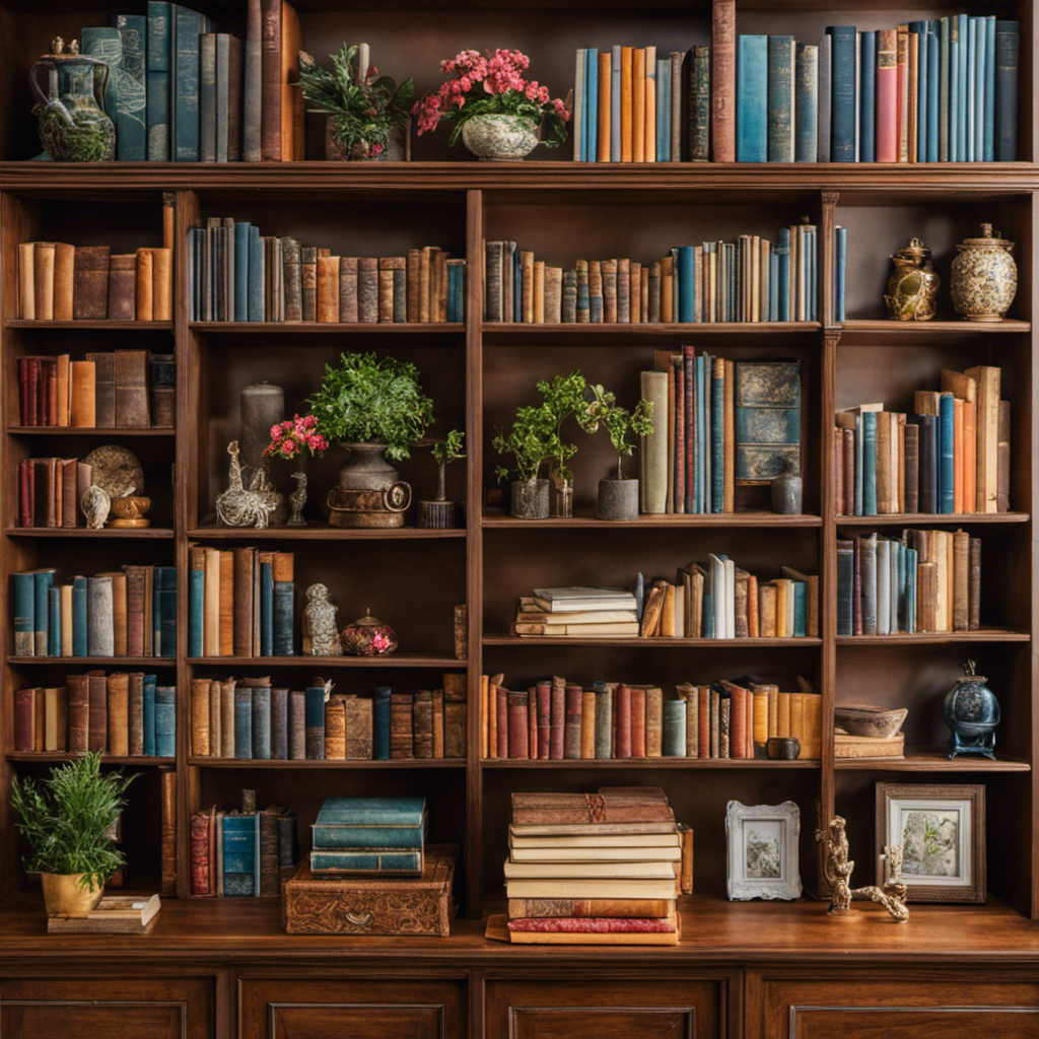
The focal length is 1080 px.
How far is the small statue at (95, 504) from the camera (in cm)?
313.9
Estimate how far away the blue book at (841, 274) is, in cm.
308.8
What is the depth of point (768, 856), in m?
3.199
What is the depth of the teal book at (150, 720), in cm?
316.0
